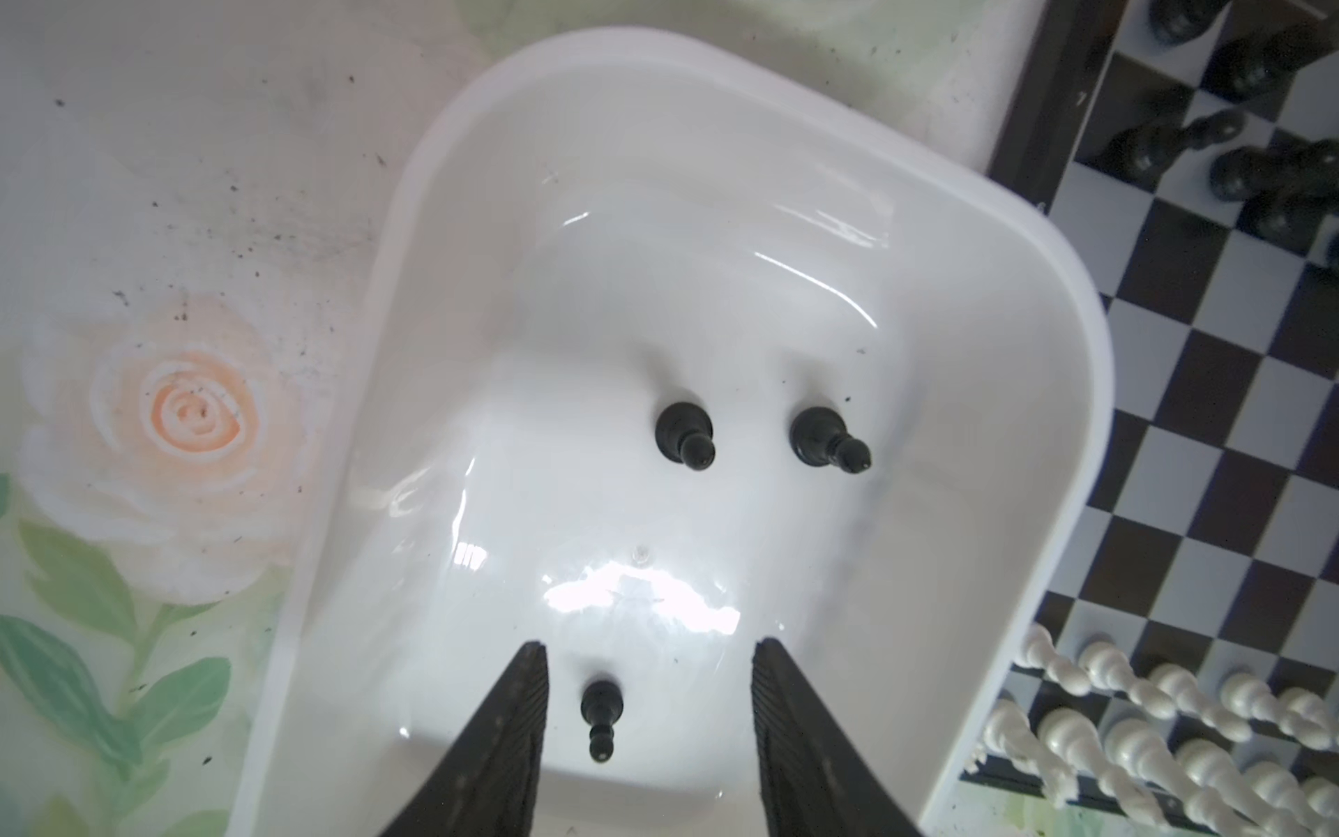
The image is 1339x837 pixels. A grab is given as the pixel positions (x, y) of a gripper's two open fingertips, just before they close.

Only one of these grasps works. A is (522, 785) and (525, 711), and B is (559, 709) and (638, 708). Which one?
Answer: B

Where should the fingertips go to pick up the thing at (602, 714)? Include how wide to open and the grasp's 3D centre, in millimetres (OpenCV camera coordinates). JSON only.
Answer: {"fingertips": [[584, 658], [616, 760]], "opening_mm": 41, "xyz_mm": [-19, 106, 173]}

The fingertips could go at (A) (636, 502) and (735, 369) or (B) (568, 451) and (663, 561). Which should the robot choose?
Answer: A

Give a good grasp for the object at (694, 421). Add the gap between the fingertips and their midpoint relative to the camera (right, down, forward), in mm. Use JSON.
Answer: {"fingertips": [[654, 397], [718, 472]], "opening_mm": 33, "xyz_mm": [11, 10, 158]}

